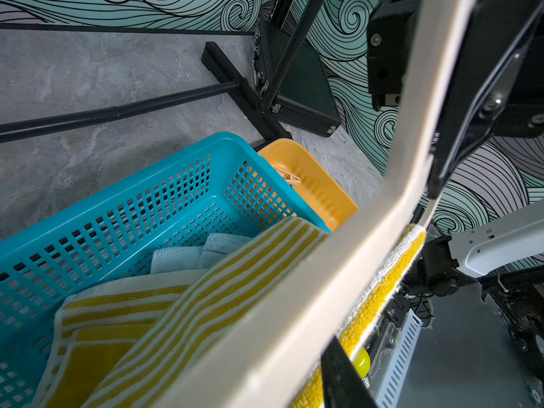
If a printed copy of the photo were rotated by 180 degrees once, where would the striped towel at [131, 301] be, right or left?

Right

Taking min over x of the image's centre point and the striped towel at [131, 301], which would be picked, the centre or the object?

The object

